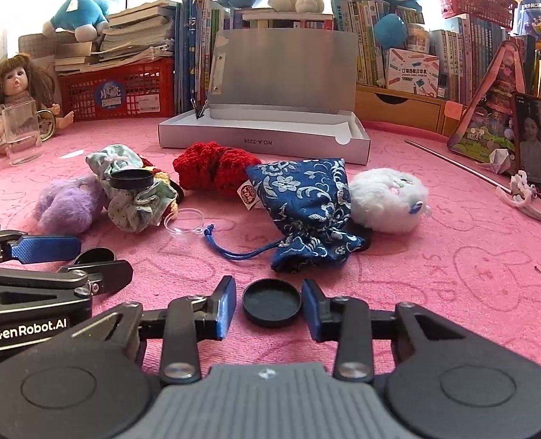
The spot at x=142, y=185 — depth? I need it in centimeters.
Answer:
approx. 18.8 cm
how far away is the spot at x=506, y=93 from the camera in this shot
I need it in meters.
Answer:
approx. 0.374 m
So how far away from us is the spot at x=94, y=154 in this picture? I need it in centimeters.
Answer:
approx. 20.8 cm
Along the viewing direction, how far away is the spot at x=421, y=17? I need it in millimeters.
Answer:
approx. 507 mm
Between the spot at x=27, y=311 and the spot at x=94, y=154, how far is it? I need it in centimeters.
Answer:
approx. 16.8 cm
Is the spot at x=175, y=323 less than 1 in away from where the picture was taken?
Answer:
nope
